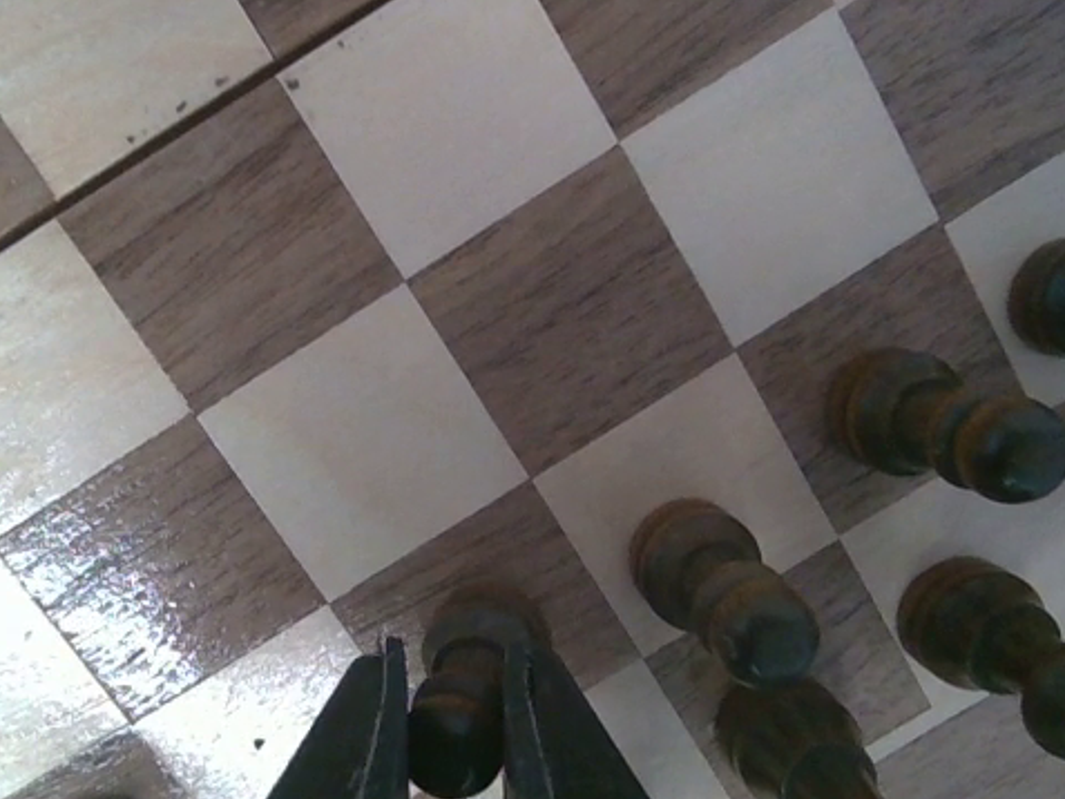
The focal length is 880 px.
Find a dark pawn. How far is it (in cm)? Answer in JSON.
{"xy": [699, 574], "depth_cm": 10.0}
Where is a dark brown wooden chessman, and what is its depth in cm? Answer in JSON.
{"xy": [974, 623], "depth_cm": 10.8}
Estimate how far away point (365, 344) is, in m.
0.11
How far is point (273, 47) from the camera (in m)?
0.10
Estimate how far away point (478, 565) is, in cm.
11.3
